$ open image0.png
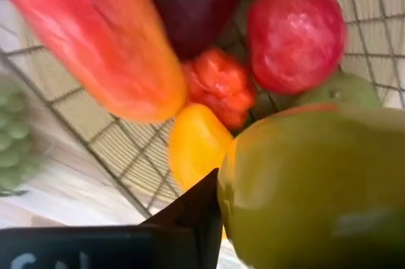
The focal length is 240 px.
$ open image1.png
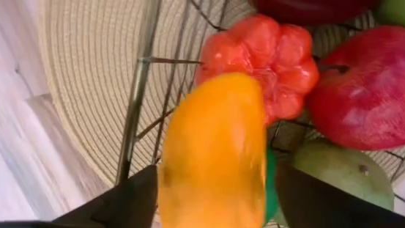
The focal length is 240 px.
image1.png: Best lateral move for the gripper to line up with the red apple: right.
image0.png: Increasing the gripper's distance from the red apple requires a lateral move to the left.
